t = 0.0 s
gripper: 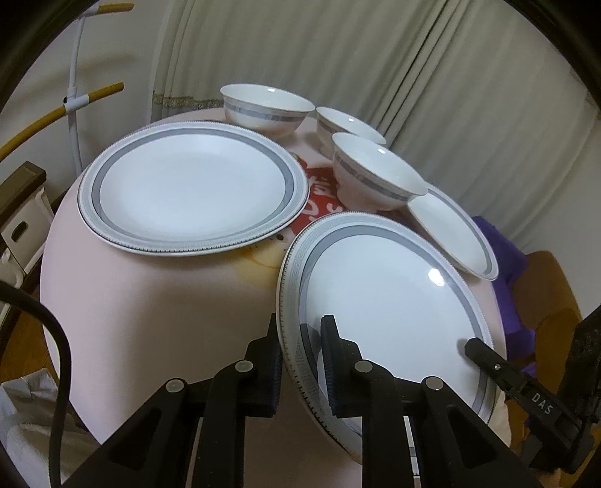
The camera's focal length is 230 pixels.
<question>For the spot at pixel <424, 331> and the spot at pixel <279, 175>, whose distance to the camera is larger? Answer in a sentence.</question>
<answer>Comparing the spot at pixel <279, 175> and the spot at pixel <424, 331>, the more distant object is the spot at pixel <279, 175>.</answer>
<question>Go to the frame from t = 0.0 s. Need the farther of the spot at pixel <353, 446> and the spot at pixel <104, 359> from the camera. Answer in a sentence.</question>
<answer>Comparing the spot at pixel <353, 446> with the spot at pixel <104, 359>, the object at greater depth is the spot at pixel <104, 359>.</answer>
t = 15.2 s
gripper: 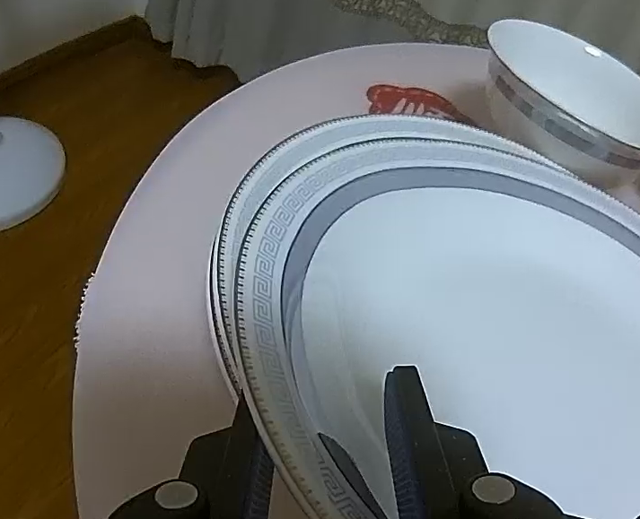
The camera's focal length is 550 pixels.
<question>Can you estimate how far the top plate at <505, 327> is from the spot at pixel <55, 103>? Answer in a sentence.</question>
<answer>The vector from the spot at pixel <55, 103> to the top plate at <505, 327> has a length of 1733 millimeters.</answer>
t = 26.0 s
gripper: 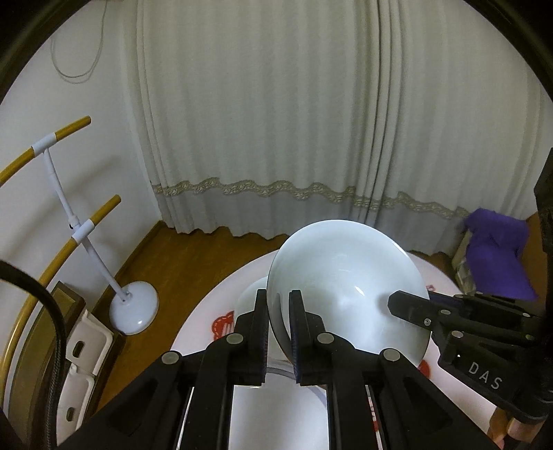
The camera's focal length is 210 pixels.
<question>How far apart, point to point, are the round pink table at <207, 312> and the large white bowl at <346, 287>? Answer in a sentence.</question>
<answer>The 3D distance between the round pink table at <207, 312> and the large white bowl at <346, 287> comes to 283 millimeters.</answer>
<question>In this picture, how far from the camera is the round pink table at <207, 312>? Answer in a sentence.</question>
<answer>From where the picture was taken, the round pink table at <207, 312> is about 368 millimeters away.</answer>
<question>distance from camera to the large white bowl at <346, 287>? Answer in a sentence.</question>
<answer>The distance between the lens and the large white bowl at <346, 287> is 167 millimeters.</answer>
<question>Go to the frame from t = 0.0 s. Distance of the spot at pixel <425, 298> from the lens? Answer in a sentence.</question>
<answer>The camera sees the spot at pixel <425, 298> at a depth of 181 millimeters.</answer>
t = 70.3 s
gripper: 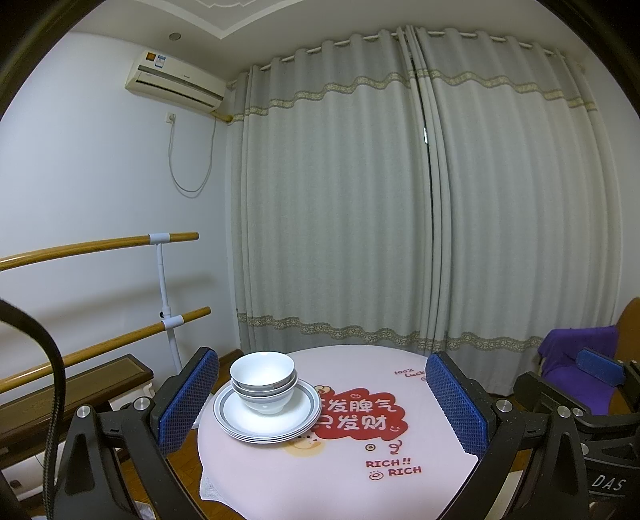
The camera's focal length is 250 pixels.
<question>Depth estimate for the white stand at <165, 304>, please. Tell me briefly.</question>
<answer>The white stand at <165, 304> sits 1324 millimeters from the camera.</answer>
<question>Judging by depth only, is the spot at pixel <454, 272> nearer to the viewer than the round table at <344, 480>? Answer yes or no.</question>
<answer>No</answer>
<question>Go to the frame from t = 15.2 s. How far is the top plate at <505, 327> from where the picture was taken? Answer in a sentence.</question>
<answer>Relative to the camera, the top plate at <505, 327> sits at a depth of 164 millimeters.</answer>
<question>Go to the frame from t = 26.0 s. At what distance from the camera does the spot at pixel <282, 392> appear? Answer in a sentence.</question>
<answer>The camera is separated from the spot at pixel <282, 392> by 260 millimeters.</answer>
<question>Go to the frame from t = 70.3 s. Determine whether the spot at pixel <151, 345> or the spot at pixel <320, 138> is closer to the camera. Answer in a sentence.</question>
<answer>Between the spot at pixel <151, 345> and the spot at pixel <320, 138>, the one that comes first in depth is the spot at pixel <151, 345>.</answer>
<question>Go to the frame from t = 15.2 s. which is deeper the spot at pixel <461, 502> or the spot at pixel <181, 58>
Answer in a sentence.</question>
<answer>Between the spot at pixel <461, 502> and the spot at pixel <181, 58>, the one lying at greater depth is the spot at pixel <181, 58>.</answer>
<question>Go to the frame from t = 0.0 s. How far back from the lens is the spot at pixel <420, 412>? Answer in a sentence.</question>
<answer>From the lens, the spot at pixel <420, 412> is about 58 millimeters away.</answer>
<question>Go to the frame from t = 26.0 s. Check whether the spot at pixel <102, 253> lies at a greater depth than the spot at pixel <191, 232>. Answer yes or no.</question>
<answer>No</answer>
